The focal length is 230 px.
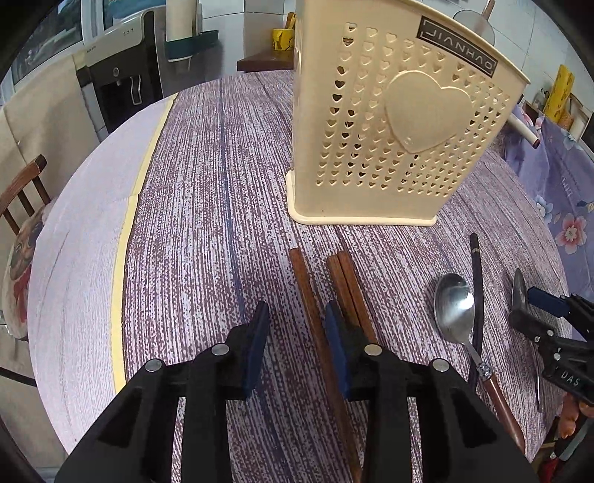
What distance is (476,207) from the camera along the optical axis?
0.203 meters

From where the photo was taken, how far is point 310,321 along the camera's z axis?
5.02 inches

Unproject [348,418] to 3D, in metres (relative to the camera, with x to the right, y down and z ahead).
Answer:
(0.028, 0.092, 0.098)

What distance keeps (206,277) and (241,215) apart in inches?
2.14

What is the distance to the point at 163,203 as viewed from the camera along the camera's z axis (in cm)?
16.8

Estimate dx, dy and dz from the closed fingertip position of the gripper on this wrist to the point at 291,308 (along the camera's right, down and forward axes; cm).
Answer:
(-0.3, 0.0, 0.1)

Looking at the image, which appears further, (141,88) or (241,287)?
(141,88)

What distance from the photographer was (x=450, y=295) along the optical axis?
0.121m

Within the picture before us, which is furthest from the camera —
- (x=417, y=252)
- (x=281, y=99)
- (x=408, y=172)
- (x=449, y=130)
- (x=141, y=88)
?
(x=141, y=88)

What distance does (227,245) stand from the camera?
0.151m

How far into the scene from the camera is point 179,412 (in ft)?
0.308

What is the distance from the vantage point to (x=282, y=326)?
125 millimetres

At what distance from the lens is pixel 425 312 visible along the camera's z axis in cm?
13.5

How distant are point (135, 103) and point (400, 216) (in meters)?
0.799

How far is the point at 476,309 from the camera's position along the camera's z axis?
13.2 cm

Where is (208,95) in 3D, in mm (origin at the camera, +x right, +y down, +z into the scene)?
(-152, -262, 300)

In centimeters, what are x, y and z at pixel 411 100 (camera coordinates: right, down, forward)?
(5.5, -7.2, 8.3)

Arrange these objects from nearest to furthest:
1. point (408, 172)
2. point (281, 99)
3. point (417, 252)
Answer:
point (408, 172) → point (417, 252) → point (281, 99)

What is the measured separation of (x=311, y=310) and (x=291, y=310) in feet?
0.038

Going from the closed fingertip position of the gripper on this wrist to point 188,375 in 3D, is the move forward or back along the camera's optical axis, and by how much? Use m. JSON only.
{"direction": "back", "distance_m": 0.072}

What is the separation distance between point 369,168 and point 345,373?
4.42 inches

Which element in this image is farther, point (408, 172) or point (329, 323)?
point (408, 172)

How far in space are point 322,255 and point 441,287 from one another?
85mm

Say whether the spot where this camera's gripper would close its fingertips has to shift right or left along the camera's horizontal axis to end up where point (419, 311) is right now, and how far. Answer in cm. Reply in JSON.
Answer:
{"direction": "right", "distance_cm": 8.3}

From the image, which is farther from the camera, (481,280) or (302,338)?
(481,280)

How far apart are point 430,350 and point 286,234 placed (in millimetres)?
128

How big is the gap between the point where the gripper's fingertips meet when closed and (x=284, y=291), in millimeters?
14
